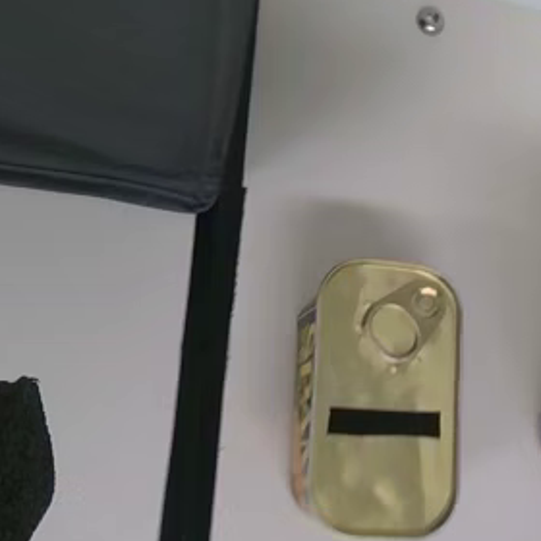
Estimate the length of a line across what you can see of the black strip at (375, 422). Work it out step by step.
Actual size ≈ 4.0 cm
Edge pixels: (329, 421), (439, 424)
Size in pixels = √((439 - 329)² + (424 - 421)²) = 110 px
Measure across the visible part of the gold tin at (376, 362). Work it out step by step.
Actual size ≈ 9.8 cm
Edge pixels: (372, 534), (379, 262)
Size in pixels = √((379 - 372)² + (534 - 262)²) = 272 px
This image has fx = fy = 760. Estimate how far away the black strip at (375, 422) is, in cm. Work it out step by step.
Depth = focal length · actual size / size in pixels = 760 · 4.0 / 110 = 27.6 cm
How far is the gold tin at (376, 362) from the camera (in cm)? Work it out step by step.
Depth = focal length · actual size / size in pixels = 760 · 9.8 / 272 = 27.4 cm
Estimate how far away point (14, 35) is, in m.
0.20
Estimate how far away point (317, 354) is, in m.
0.27
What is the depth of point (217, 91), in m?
0.23
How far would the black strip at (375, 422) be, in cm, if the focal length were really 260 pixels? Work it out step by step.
Depth = focal length · actual size / size in pixels = 260 · 4.0 / 110 = 9.5 cm
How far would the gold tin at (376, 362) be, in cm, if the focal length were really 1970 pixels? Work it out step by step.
Depth = focal length · actual size / size in pixels = 1970 · 9.8 / 272 = 71.0 cm
